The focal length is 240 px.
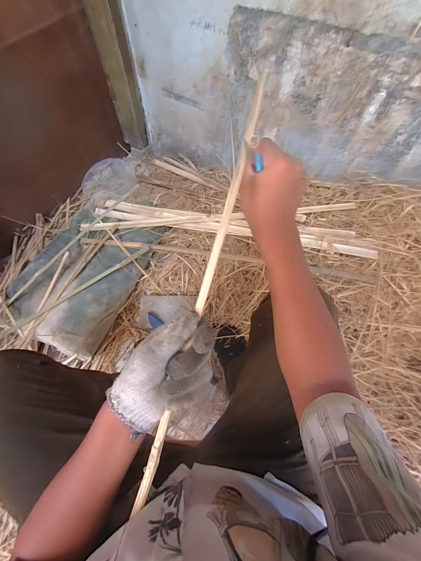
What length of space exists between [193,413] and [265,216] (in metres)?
0.623

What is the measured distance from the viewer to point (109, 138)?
1.051 m

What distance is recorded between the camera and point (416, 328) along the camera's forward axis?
0.653m

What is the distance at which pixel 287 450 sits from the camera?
344mm

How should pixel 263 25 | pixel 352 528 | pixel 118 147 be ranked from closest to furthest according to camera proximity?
pixel 352 528, pixel 263 25, pixel 118 147

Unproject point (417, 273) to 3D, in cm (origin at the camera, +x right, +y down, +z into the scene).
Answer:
(53.5, -1.9, 63.1)

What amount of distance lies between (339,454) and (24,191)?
3.670 ft

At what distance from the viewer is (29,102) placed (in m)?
0.767

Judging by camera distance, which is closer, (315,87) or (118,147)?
(315,87)

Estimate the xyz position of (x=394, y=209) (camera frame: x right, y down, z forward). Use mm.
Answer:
(523, -202, 694)

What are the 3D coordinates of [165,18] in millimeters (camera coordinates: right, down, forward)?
(-132, -769, 717)

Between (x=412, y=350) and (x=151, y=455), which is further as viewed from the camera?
(x=412, y=350)

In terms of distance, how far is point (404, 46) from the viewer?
1.712 feet

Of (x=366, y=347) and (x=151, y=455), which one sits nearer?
(x=151, y=455)

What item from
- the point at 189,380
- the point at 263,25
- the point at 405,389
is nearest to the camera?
the point at 189,380

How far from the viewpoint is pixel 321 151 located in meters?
0.778

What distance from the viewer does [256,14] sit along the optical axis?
1.992ft

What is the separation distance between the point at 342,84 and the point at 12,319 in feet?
3.542

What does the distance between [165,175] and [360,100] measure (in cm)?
76.7

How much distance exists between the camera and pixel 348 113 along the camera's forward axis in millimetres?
662

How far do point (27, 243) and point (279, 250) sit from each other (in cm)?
98.2

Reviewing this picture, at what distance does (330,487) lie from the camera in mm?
209

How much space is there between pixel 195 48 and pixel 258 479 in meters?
1.059
